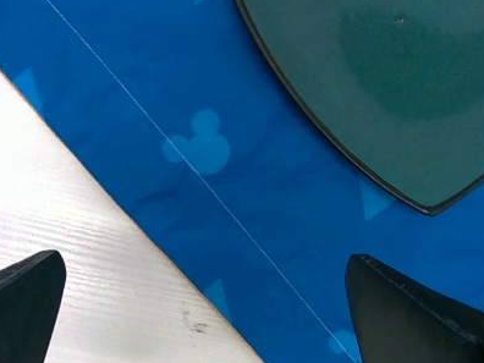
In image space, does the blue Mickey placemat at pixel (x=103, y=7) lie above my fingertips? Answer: Yes.
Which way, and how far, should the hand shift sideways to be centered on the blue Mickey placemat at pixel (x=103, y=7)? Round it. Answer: 6 cm left.
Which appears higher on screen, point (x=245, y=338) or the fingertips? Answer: The fingertips.
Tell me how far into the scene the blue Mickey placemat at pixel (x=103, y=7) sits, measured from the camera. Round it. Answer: 25 cm.
